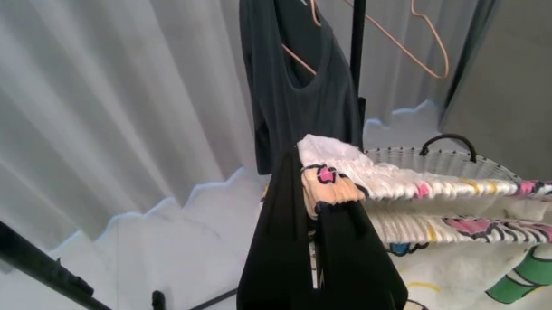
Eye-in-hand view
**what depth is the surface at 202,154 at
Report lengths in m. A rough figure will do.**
around 1.34 m

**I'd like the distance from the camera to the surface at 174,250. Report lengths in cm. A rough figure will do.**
around 125 cm

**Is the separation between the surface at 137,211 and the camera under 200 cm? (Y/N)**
Y

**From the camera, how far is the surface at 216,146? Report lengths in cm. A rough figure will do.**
around 134 cm

